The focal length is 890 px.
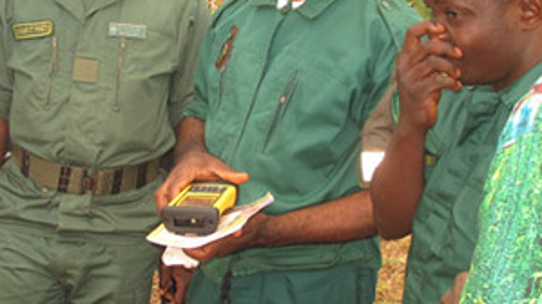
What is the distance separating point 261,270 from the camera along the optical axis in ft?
8.63

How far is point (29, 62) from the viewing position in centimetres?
295

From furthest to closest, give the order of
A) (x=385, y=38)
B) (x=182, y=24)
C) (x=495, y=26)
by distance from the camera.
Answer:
(x=182, y=24) → (x=385, y=38) → (x=495, y=26)

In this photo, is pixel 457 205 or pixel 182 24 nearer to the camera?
pixel 457 205

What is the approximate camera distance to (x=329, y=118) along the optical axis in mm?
2569

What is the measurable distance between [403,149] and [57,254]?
129 centimetres

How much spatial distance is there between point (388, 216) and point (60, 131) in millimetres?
1162

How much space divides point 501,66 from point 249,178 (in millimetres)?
819

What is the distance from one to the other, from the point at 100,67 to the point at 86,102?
0.42 ft

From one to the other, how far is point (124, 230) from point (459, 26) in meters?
1.37

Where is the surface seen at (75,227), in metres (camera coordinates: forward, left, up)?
(2.90, 0.64, -0.25)

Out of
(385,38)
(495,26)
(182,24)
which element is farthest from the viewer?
(182,24)

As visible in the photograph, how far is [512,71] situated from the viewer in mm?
2170

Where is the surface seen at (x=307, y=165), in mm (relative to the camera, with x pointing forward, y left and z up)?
(2585, -103, -38)

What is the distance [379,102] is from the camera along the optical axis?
102 inches

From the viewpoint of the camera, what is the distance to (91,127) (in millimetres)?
2898

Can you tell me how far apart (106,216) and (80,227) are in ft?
0.30

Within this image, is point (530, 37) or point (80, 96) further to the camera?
point (80, 96)

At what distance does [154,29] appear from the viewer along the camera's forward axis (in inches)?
119

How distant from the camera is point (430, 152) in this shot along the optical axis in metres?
2.32

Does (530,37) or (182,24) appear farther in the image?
(182,24)

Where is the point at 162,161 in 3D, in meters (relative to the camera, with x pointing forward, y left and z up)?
(3.18, 0.39, -0.04)

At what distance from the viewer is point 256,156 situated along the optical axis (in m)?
2.60
